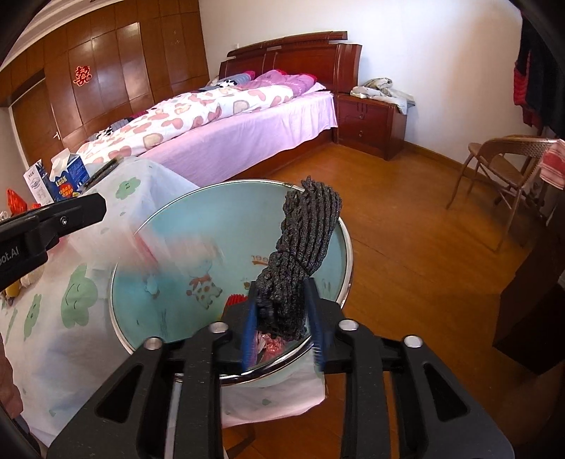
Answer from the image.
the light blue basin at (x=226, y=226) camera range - 11 inches.
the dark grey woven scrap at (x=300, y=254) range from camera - 5 inches.
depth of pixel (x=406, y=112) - 51 inches.
